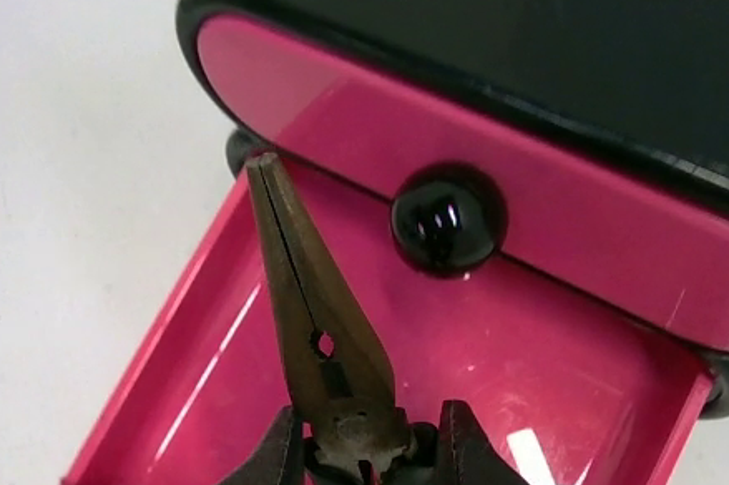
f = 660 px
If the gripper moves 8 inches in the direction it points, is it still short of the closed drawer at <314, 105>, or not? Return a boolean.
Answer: false
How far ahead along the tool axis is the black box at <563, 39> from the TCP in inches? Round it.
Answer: The black box is 3 inches ahead.
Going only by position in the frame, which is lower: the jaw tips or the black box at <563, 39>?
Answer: In the frame, the jaw tips appear lower than the black box at <563, 39>.
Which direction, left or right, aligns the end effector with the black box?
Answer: The answer is right.
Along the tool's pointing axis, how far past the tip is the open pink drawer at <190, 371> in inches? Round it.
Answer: About 3 inches.
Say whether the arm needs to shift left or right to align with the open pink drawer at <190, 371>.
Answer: Pretty sure it's left.
